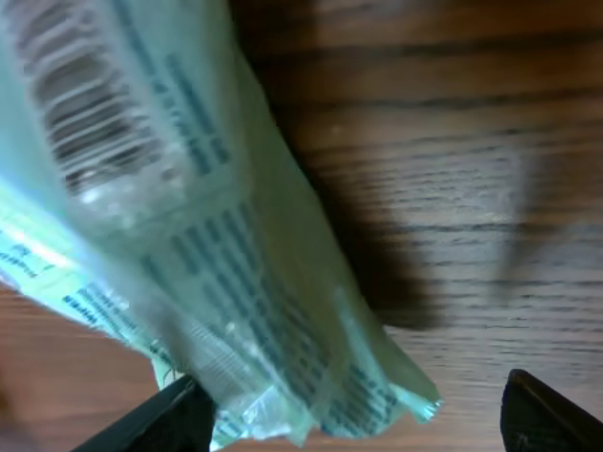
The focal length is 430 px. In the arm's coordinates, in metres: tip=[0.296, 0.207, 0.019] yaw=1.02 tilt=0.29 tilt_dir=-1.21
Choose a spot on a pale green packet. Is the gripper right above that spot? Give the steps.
Pale green packet: pixel (128, 199)
Where the gripper would land: (361, 367)
Gap right in the image ~ -0.034 m
Gap up in the image ~ 0.050 m
Image right, in the arm's axes = (cos(yaw), sin(yaw)) = (cos(1.02), sin(1.02)) = (0.523, 0.852)
Image up, in the arm's axes = (-sin(yaw), cos(yaw)) = (-0.852, 0.523)
Move = gap right * image right + gap up * image up = -0.034 * (0.523, 0.852) + 0.050 * (-0.852, 0.523) = (-0.060, -0.003) m
Target = tip + move = (0.296, 0.207) + (-0.060, -0.003) = (0.236, 0.204) m
Distance to move = sqrt((-0.060)**2 + (-0.003)**2) = 0.060 m
Lined up (within 0.02 m)? 0.060 >= 0.02, so no
